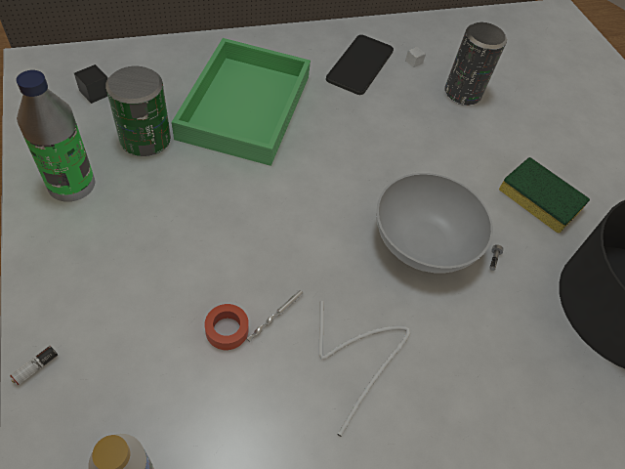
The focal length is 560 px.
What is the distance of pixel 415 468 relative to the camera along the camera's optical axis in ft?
1.99

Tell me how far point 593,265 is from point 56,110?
66.5 cm

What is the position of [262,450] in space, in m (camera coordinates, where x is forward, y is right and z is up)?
(0.601, -0.054, -0.232)

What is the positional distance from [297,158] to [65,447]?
48.8 cm

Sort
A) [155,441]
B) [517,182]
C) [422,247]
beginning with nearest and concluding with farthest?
[155,441] < [422,247] < [517,182]

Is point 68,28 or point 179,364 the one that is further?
point 68,28

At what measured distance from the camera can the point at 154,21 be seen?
107.3cm

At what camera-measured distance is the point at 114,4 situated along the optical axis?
3.352 ft

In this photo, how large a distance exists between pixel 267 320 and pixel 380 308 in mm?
146

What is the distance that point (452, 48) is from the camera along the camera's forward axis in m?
1.05

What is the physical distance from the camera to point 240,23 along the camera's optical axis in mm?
1130

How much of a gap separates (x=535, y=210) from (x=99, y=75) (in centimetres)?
68.7

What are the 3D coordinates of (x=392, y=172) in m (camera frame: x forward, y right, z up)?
(0.851, 0.121, 0.094)

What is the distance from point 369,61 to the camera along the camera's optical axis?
98.7 cm

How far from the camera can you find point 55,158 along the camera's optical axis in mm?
692

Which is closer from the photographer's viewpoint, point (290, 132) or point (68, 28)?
point (290, 132)

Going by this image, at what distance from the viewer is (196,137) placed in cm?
82.7
